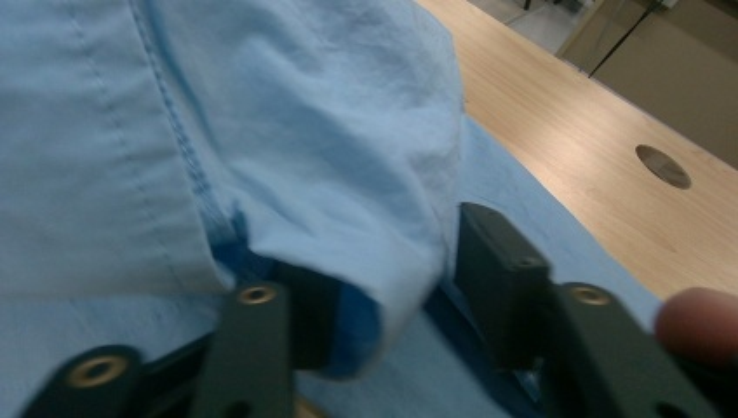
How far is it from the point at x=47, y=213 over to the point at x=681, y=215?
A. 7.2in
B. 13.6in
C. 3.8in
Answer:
B. 13.6in
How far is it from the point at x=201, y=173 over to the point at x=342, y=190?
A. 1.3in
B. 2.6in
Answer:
A. 1.3in
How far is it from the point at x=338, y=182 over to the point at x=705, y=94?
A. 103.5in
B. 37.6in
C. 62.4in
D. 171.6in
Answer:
C. 62.4in
